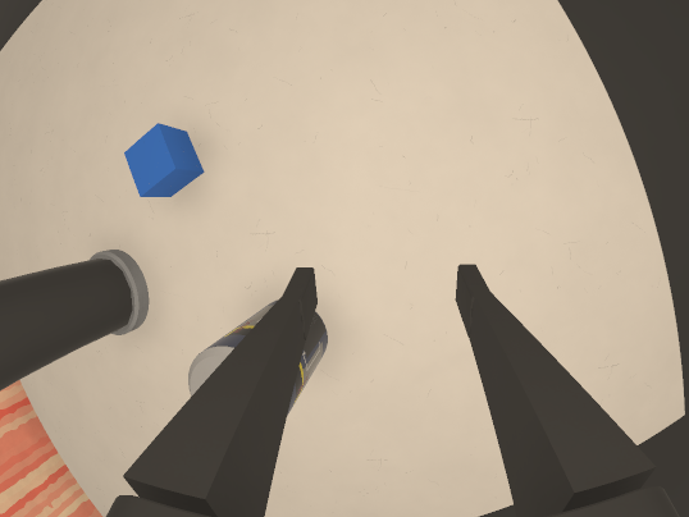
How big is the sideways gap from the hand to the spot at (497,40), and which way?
9.7 centimeters right.
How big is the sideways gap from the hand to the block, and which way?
18.0 centimeters left.
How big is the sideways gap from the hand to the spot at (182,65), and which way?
19.8 centimeters left.
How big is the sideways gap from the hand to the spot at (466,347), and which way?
7.0 centimeters right.
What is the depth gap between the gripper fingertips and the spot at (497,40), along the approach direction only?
16.9 centimeters.
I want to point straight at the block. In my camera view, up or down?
Up.
